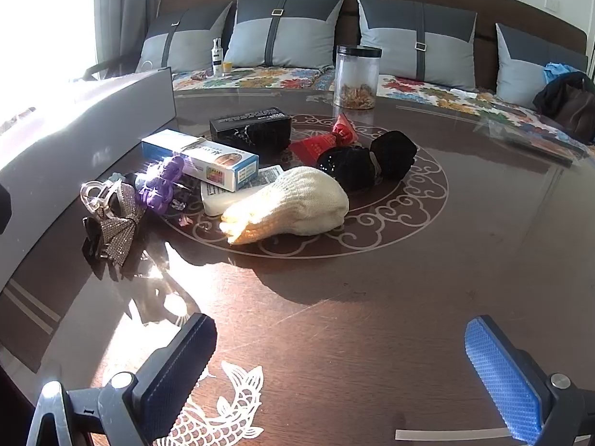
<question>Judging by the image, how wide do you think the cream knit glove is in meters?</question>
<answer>0.045 m</answer>
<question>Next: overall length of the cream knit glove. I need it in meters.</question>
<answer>0.099 m</answer>
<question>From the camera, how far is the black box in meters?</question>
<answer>0.322 m</answer>
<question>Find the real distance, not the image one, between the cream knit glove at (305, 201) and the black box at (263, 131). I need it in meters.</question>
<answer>0.153 m</answer>
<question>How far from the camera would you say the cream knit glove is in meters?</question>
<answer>0.218 m</answer>
